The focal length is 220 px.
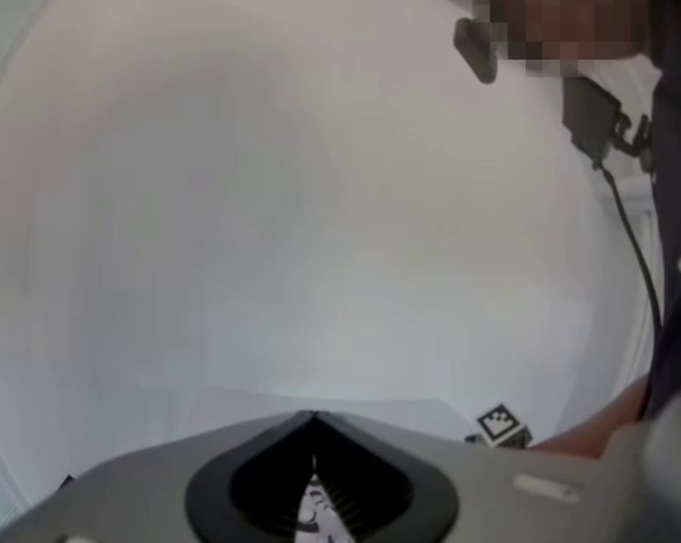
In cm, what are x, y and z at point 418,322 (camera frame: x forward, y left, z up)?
(68.6, -24.8, -15.6)

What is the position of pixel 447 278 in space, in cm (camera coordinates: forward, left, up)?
(70.5, -34.2, -1.5)

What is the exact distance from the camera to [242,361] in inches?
21.29

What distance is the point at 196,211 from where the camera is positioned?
49.4cm

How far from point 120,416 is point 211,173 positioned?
0.788 m

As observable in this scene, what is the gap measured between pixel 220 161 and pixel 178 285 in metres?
0.336

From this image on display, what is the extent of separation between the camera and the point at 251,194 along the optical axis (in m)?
0.536

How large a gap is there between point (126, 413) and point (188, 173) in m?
0.743

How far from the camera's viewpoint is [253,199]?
53.7 cm

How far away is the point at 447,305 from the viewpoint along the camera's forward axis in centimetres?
71.0

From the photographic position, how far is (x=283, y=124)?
55.0cm

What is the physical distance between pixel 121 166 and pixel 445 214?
3.070ft

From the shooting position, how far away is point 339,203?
603mm

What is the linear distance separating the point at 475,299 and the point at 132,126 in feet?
3.855

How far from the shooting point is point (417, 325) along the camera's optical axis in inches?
26.99

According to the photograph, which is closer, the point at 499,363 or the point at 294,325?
the point at 294,325

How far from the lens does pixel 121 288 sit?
429mm

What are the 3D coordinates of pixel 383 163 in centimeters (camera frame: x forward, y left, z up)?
(63.2, -12.5, 31.0)

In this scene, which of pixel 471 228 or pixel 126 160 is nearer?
pixel 126 160

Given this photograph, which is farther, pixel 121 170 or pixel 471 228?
pixel 471 228

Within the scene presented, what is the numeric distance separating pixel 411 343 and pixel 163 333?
73.1 cm
